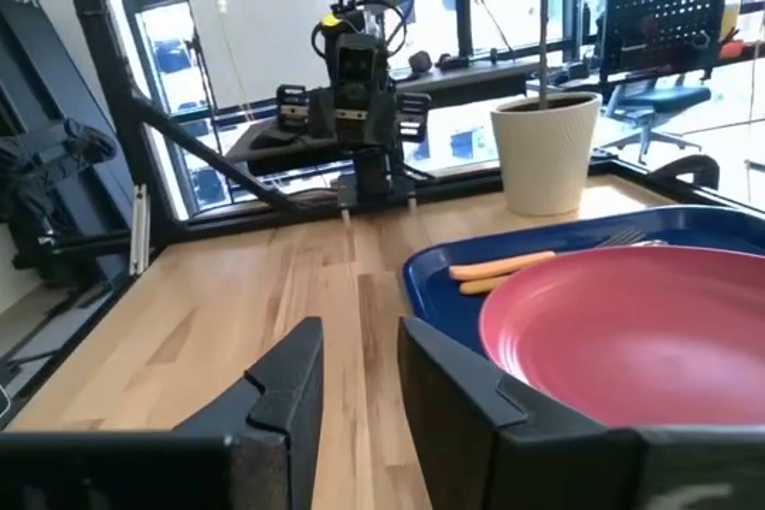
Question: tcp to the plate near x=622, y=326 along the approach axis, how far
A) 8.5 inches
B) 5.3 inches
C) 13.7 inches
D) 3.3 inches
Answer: A

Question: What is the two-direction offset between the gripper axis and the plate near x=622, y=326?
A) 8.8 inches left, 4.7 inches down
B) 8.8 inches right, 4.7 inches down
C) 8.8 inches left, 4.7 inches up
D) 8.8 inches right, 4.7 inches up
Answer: B

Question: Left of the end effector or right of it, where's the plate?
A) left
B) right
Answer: B

